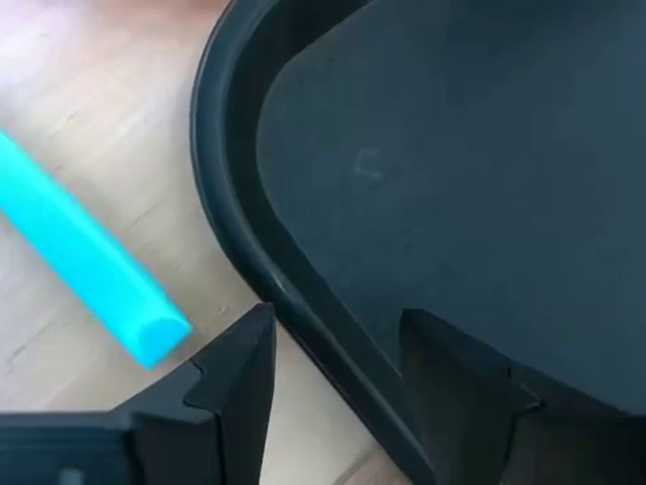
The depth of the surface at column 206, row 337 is 14 cm.
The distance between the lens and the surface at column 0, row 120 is 13 cm.
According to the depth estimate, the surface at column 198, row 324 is 14 cm from the camera.
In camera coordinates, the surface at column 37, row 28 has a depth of 13 cm.
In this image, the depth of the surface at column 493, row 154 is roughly 16 cm.
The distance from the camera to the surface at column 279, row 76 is 15 cm.
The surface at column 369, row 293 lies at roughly 15 cm from the camera.
